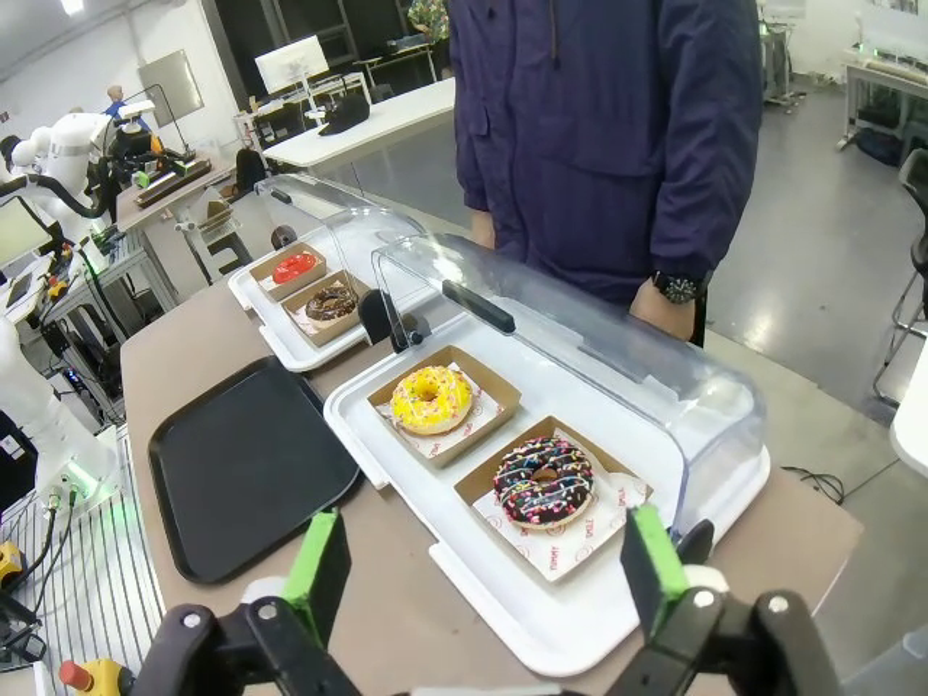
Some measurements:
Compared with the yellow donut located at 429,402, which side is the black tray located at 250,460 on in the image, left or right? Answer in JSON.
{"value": "left"}
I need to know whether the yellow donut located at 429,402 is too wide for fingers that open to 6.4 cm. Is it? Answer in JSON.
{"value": true}
